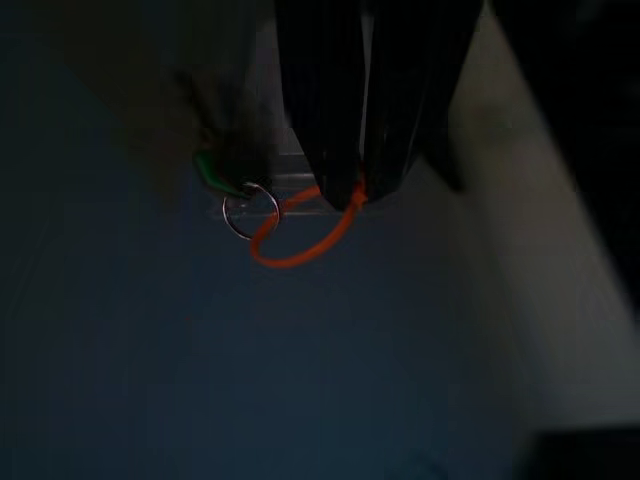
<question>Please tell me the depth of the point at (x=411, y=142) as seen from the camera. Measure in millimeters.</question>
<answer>71 mm</answer>
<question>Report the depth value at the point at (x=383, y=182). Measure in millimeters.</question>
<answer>80 mm</answer>
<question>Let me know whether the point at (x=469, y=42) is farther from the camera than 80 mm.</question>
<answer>nope</answer>
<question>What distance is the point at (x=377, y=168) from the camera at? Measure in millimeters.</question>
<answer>77 mm</answer>
